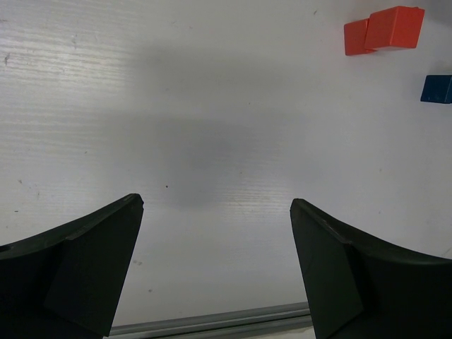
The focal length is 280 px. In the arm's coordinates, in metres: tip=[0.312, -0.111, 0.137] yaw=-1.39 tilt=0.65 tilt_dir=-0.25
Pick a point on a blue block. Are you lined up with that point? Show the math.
Blue block: at (438, 88)
Where the gripper would land if lowered vertically: (180, 152)
Offset right in the picture ≈ 0.289 m
Offset up in the picture ≈ 0.060 m
Picture right, in the arm's axes = (cos(yaw), sin(yaw)) = (cos(-1.39), sin(-1.39)) = (0.180, -0.984)
Picture up, in the arm's axes = (-sin(yaw), cos(yaw)) = (0.984, 0.180)
Move = offset right · picture right + offset up · picture up = 0.289 · (0.180, -0.984) + 0.060 · (0.984, 0.180) = (0.111, -0.274) m
New position = tip + move = (0.312, -0.111) + (0.111, -0.274) = (0.423, -0.385) m
Distance to move = √(0.111² + (-0.274)²) = 0.296 m
Lined up (within 0.02 m)? 0.296 ≥ 0.02, so no
